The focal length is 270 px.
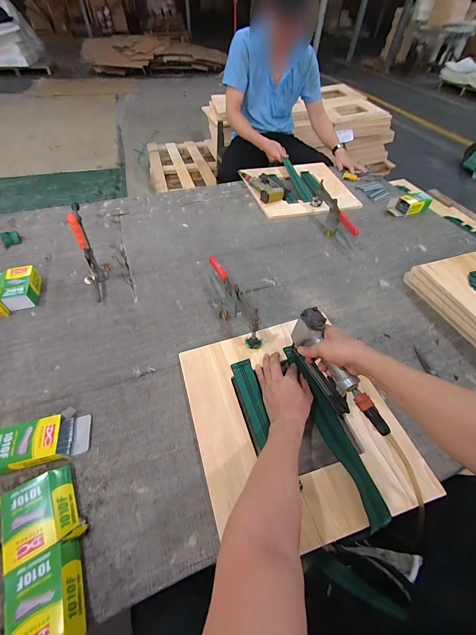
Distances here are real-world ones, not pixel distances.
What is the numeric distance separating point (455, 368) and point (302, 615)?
2.100ft

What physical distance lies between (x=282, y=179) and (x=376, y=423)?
113.0 centimetres

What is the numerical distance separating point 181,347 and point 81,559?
0.404 meters

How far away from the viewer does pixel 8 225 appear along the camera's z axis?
951mm

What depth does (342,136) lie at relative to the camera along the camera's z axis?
6.564 ft

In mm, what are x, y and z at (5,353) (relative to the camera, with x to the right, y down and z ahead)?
(-559, 87, 640)

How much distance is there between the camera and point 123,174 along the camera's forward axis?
2.342 m

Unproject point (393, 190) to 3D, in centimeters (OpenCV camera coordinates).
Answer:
(70.0, -57.1, 119.7)

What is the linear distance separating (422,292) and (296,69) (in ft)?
4.189

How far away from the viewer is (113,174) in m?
2.327

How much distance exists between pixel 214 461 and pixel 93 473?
0.223 metres

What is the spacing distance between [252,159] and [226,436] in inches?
58.20

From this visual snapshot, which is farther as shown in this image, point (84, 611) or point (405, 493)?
point (405, 493)

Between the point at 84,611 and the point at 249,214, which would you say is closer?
the point at 84,611

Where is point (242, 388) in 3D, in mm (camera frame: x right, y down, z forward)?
(10, 159, 591)

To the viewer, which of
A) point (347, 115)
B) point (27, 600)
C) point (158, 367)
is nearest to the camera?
point (27, 600)

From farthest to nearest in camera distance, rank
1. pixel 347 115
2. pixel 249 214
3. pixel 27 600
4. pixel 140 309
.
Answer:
pixel 347 115
pixel 249 214
pixel 140 309
pixel 27 600

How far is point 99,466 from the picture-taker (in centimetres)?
49.5

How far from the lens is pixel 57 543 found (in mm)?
402

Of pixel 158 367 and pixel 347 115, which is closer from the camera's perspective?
pixel 158 367

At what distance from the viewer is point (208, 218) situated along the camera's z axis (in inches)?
41.00

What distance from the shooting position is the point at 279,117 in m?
1.441

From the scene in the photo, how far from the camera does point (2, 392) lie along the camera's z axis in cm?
58.0
